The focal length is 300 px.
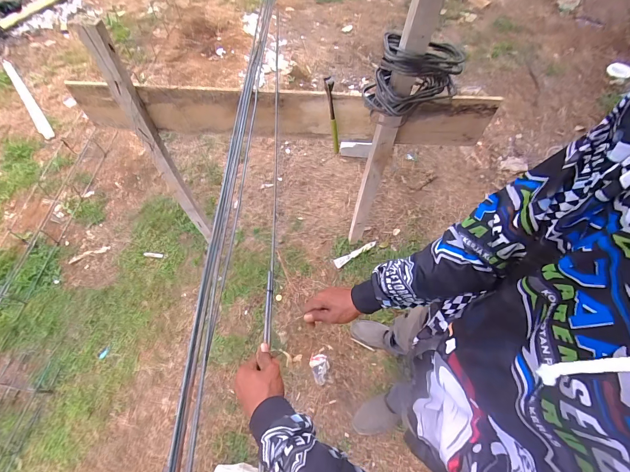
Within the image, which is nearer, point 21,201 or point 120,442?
point 120,442

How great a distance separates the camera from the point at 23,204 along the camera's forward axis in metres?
1.608

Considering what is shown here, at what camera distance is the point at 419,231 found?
4.823 feet

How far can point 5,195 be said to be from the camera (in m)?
1.642

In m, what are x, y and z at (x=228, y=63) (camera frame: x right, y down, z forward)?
(-0.592, -1.183, 2.079)

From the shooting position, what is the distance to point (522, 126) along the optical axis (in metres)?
1.769

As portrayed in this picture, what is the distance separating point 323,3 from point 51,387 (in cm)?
289.8

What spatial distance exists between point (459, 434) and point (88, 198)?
1.938 m

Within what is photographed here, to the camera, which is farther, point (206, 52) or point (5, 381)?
point (206, 52)

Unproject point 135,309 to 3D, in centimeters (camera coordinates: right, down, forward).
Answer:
(-81.8, 33.8, 138.2)

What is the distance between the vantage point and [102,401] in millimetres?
1205

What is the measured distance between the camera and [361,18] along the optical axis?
2246mm

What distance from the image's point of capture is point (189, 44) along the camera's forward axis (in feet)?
6.957

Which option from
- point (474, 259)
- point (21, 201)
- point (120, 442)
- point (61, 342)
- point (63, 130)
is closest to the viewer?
point (474, 259)

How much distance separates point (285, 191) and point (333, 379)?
0.966m

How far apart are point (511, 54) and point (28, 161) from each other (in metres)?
3.057

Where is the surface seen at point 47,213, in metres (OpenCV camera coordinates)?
(-1.394, -0.118, 1.578)

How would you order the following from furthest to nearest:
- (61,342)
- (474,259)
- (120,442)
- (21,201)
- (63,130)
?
(63,130) > (21,201) > (61,342) > (120,442) > (474,259)

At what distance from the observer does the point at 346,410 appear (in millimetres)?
1159

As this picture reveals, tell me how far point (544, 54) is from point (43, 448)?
3.301 m

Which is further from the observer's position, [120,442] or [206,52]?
[206,52]

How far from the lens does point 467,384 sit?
35.1cm

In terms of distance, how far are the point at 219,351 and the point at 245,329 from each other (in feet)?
0.444
